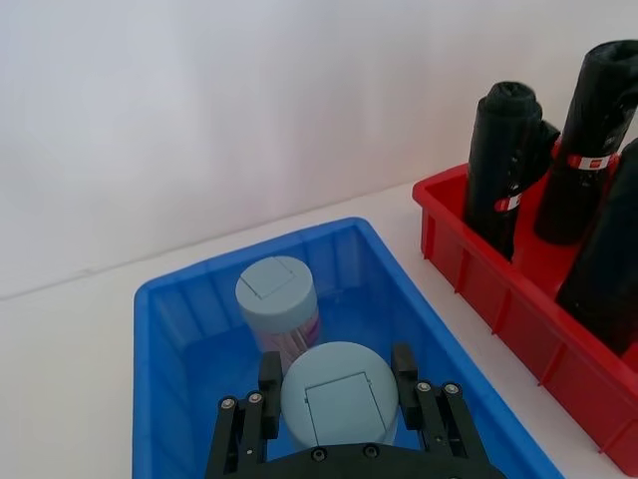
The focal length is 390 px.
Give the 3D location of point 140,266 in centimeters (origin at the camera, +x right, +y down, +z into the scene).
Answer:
(-18.0, 3.3, 39.0)

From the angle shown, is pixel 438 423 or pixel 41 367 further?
pixel 41 367

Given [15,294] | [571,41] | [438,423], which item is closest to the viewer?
[438,423]

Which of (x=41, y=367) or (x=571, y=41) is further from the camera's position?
(x=571, y=41)

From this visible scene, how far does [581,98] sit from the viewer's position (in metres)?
0.274

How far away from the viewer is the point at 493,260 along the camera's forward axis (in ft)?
0.849

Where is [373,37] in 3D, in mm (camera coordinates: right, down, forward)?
(46, -174, 345)

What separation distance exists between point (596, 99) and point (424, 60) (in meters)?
0.161

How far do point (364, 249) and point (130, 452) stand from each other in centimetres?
21.2

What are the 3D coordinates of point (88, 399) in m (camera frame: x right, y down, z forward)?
(-0.173, 0.123, 0.289)

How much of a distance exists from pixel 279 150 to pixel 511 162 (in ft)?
0.689

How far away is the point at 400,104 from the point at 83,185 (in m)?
0.302

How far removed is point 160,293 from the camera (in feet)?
0.873

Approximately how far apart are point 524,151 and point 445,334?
0.123 metres

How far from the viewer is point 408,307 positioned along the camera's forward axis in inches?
9.57

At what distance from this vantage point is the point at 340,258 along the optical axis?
0.314 m

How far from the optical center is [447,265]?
0.333 metres

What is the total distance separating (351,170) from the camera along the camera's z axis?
421 millimetres

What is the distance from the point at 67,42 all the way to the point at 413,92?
295mm

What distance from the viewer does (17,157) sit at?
0.986 ft

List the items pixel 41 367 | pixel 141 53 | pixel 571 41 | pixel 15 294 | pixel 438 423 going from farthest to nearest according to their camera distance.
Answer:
pixel 571 41
pixel 15 294
pixel 41 367
pixel 141 53
pixel 438 423

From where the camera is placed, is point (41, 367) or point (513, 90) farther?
point (41, 367)

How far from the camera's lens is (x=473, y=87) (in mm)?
414
